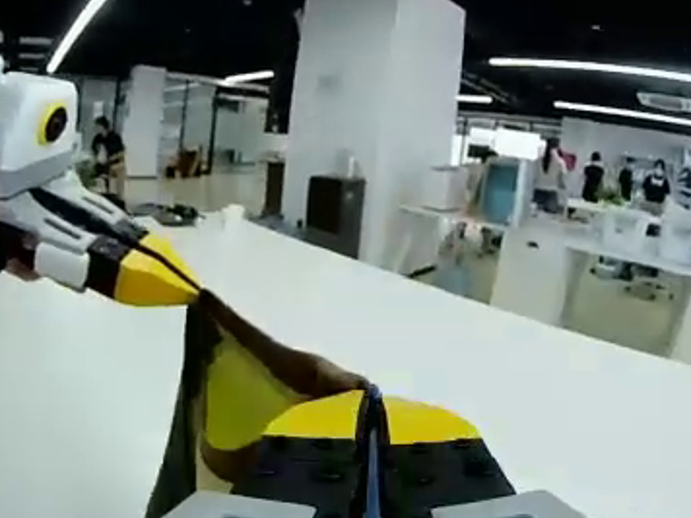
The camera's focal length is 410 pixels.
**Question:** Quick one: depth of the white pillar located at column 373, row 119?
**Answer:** ~280.7cm

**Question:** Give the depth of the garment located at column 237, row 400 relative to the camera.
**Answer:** ~16.8cm

